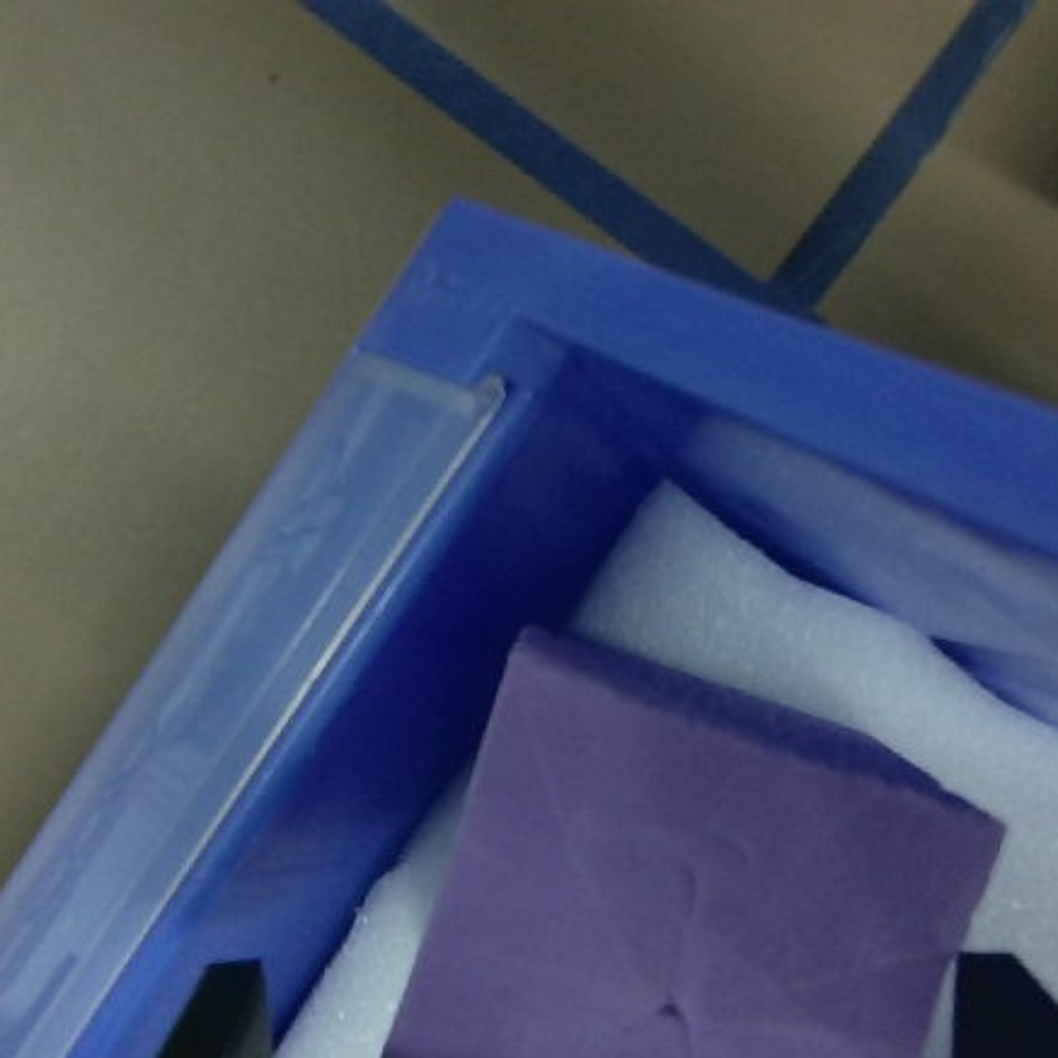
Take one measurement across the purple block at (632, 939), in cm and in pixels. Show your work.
True size ≈ 5.8 cm
Edges: (444, 879), (928, 1035)
Size in the image = sqrt((928 - 444)^2 + (1035 - 879)^2) = 509 px
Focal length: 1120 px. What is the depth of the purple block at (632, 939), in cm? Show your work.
Distance from the camera = focal length * true size / size in the image = 1120 * 5.8 / 509 = 12.8 cm
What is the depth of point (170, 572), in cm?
22.5
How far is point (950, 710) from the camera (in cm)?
18.6
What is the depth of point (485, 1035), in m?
0.130
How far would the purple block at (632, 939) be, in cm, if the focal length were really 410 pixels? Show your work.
Distance from the camera = focal length * true size / size in the image = 410 * 5.8 / 509 = 4.7 cm
